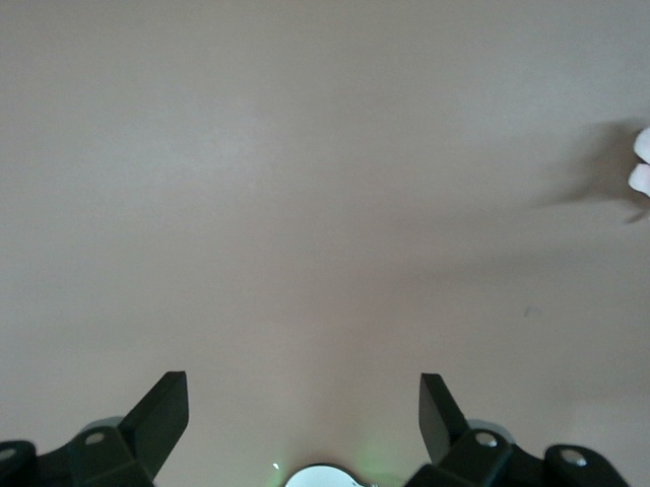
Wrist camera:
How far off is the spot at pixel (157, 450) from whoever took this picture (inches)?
5.0 in
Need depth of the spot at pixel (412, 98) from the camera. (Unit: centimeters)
59.7 cm
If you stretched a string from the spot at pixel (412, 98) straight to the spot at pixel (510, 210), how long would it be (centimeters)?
23.4 cm
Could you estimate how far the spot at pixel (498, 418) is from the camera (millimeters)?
690 mm
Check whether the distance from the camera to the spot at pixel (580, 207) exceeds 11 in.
yes
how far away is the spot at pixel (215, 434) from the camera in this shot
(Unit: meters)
0.714 m
